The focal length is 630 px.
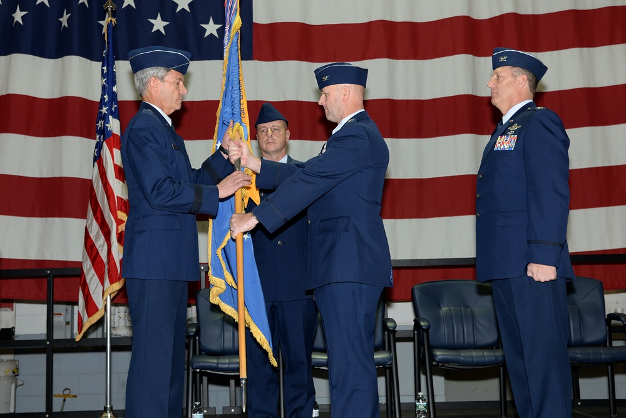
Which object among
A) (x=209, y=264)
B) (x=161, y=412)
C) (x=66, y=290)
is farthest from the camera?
(x=66, y=290)

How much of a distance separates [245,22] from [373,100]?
1.23 meters

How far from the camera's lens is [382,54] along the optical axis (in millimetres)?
5160

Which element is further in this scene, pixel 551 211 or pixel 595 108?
pixel 595 108

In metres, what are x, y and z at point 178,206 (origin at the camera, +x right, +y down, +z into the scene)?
(-0.63, -0.01, 2.94)

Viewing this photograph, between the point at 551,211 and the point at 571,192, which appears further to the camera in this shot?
the point at 571,192

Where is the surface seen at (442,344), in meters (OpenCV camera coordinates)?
(0.90, 0.94, 4.35)

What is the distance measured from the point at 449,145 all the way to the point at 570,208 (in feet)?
3.54

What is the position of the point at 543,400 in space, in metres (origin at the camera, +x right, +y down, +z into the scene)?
(1.03, 0.86, 2.81)

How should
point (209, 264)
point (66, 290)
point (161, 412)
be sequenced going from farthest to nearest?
1. point (66, 290)
2. point (209, 264)
3. point (161, 412)

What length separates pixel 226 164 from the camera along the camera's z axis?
352 centimetres

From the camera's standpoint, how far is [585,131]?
5070 millimetres

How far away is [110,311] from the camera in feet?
14.1

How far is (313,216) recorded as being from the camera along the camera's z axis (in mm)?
3107

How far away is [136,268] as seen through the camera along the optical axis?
2.86 m

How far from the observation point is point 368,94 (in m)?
5.14

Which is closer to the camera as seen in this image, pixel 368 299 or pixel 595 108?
pixel 368 299

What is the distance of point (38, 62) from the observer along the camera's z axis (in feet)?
16.6

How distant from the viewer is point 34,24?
510 centimetres

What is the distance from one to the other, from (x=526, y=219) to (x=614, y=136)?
2.62 meters

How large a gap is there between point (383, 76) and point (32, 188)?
2.94 metres

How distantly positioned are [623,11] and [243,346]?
14.0ft

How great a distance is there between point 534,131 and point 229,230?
1644mm
